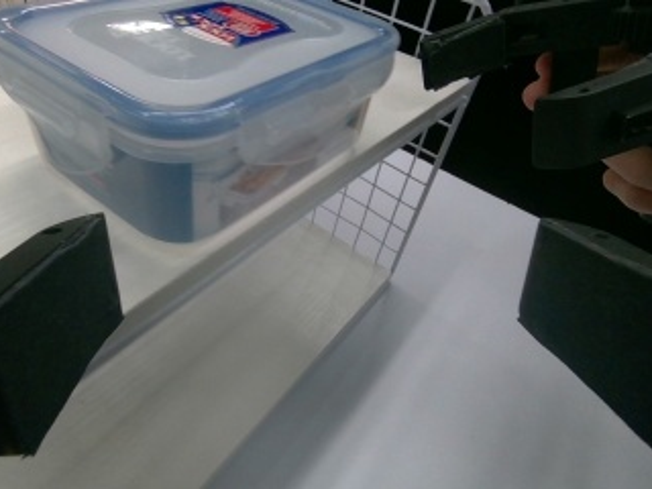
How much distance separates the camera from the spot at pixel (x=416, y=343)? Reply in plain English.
Relative to the camera, the spot at pixel (x=416, y=343) sits at a depth of 382 mm.
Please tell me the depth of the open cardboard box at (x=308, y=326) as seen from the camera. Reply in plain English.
I don't see the open cardboard box anywhere in the frame.
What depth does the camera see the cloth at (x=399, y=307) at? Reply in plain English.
I can't tell, because I don't see any cloth.
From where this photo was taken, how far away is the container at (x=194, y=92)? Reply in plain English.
Judging by eye, the container at (x=194, y=92) is 111 mm from the camera.
